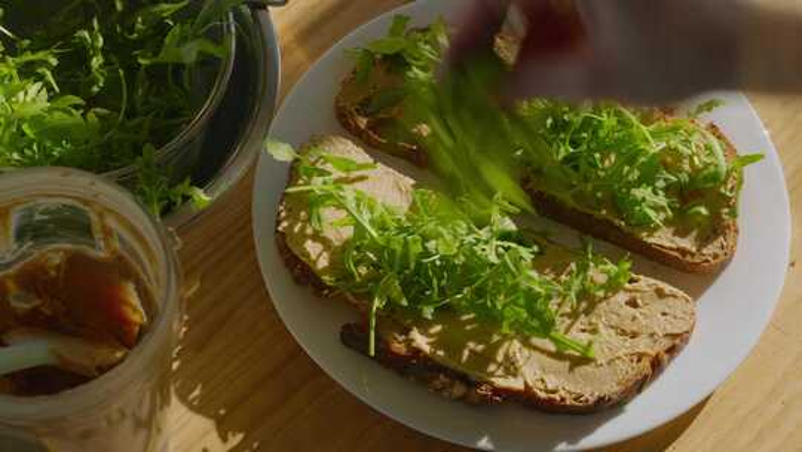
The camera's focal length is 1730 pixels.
What is the distance between the camera and the slice of toasted bread at (478, 345)? -> 63.4 cm
What is the distance between the camera and the open-faced sandwich at (470, 289)? -> 63.1 cm
What is the distance between the camera and the metal bowl at (238, 112)? -> 65.7 cm
What is the distance between the camera and the spot at pixel (504, 176)? -> 64.5 cm
What is the distance between the camera and the spot at pixel (492, 384)? -> 62.7 cm
What is the distance between the camera and the spot at pixel (92, 144)? -> 61.3 cm
Any idea how far the slice of toasted bread at (478, 345) is from the metal bowl at (238, 112)? -> 12.7 cm
